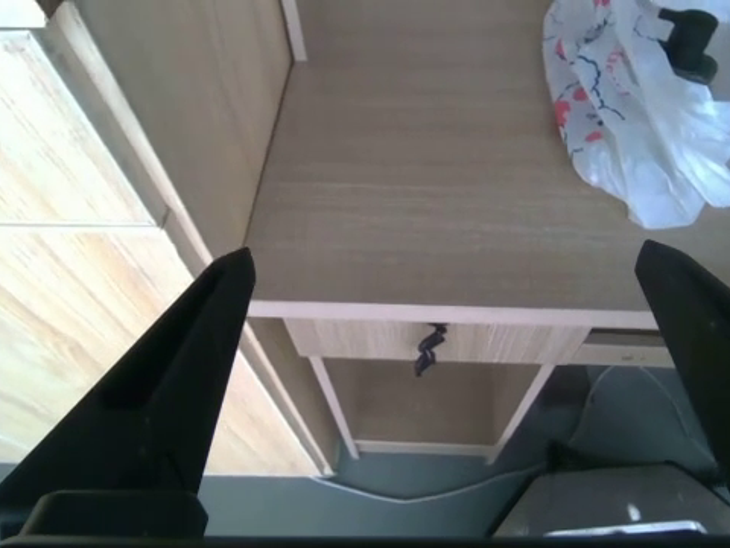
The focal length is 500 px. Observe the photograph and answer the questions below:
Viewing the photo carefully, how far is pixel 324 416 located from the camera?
83.2cm

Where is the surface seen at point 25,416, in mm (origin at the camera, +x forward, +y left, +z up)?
(666, 441, -185)

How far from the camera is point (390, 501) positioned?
0.97 meters

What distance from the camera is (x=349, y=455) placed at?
1.02 metres

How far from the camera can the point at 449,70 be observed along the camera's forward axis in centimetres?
57.1

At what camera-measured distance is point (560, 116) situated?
19.09 inches

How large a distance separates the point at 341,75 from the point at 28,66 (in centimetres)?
39.7

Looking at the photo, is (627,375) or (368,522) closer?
(368,522)

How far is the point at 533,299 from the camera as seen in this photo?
398 mm

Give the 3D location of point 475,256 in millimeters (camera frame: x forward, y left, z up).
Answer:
(424, -95, 15)

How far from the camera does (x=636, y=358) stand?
505 millimetres

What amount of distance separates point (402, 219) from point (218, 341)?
352mm

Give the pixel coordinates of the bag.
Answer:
[662, 107]

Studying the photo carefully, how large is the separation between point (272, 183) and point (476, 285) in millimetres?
216

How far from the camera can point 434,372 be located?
97.8 centimetres

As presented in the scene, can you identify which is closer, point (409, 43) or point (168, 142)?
point (168, 142)

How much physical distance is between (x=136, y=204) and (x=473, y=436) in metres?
0.80

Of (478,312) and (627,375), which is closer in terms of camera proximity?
(478,312)
